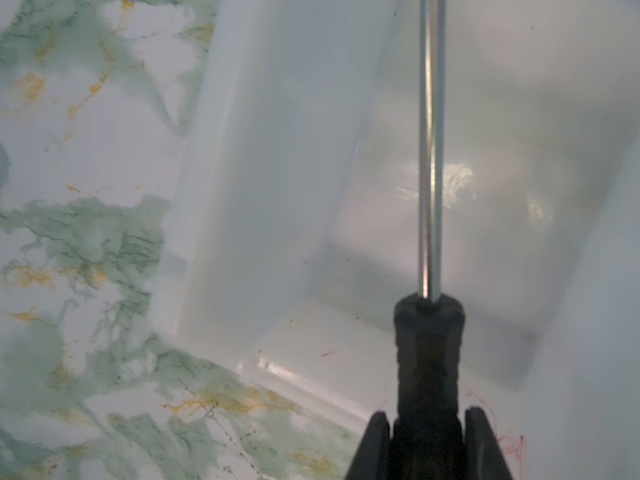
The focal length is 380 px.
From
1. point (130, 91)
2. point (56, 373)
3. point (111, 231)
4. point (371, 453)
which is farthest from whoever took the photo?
point (56, 373)

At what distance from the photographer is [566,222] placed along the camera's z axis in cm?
12.9

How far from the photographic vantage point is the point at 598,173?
120mm

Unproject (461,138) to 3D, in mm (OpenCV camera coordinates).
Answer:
(55, -37, 139)

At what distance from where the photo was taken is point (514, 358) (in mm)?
146

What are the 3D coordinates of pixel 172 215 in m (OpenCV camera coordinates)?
(-0.067, -0.012, 0.202)

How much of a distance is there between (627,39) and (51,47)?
254 millimetres

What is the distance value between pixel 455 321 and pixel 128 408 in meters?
0.215

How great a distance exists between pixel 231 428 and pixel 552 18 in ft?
0.737

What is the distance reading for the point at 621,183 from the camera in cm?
11.8

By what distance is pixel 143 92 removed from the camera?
19.7 centimetres

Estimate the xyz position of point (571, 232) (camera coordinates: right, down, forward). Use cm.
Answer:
(9.5, -0.2, 12.9)

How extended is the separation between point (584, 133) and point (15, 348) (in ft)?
1.015

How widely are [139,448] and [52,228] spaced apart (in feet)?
0.388

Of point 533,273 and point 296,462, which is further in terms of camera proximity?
point 296,462

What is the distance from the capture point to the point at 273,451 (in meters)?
0.205

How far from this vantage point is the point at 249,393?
0.204 metres

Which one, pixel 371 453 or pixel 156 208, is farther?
pixel 156 208

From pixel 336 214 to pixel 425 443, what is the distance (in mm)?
103

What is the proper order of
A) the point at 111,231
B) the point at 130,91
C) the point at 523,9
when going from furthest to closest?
1. the point at 111,231
2. the point at 130,91
3. the point at 523,9

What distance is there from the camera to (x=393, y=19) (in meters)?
0.142

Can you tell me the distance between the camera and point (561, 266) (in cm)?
13.2

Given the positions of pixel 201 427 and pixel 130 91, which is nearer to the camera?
pixel 130 91
